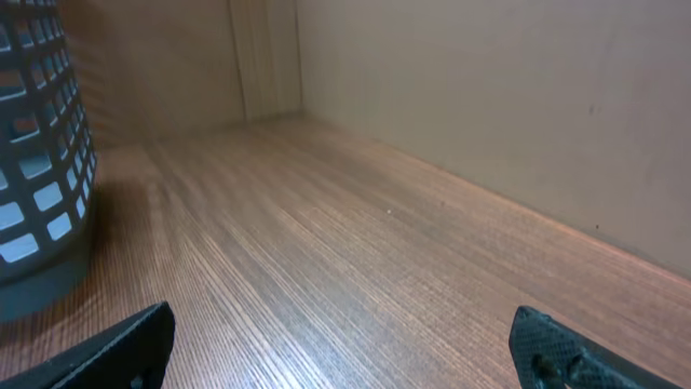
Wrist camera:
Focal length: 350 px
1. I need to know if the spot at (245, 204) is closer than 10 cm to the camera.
No.
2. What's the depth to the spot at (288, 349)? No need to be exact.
It's about 0.20 m away.
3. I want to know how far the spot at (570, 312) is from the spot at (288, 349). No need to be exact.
About 0.18 m apart.
